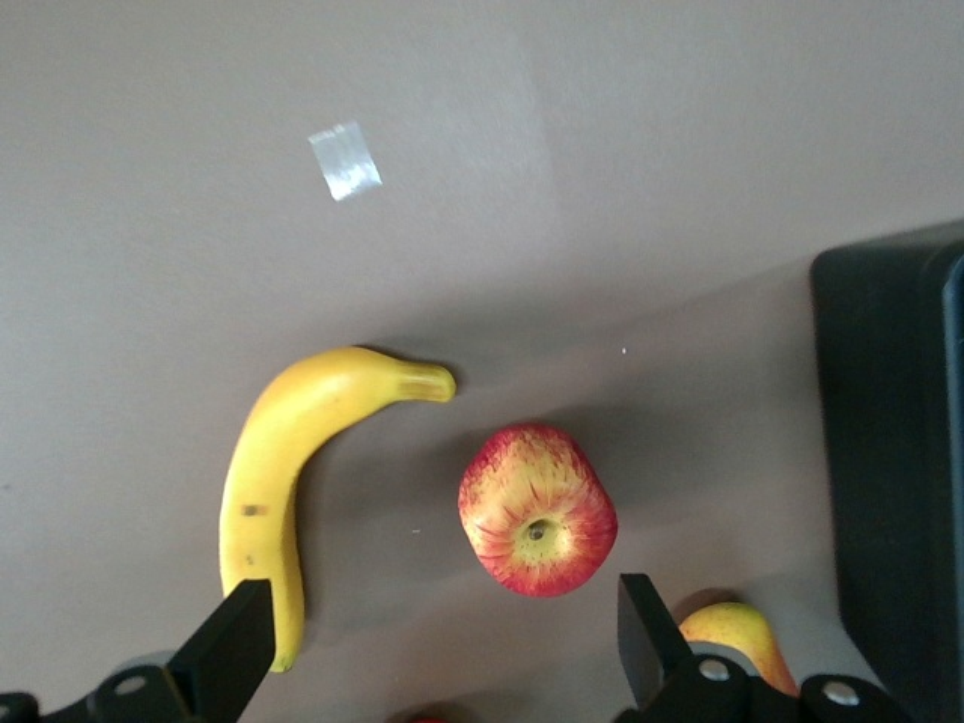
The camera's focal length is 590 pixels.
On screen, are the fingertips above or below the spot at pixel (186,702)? above
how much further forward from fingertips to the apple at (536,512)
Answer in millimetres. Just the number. 79
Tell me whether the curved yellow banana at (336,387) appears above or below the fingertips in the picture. above
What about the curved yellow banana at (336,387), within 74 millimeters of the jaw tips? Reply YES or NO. NO
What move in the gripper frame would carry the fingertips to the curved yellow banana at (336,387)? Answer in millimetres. left 57 / up 44 / forward 103
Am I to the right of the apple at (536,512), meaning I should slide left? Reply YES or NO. NO
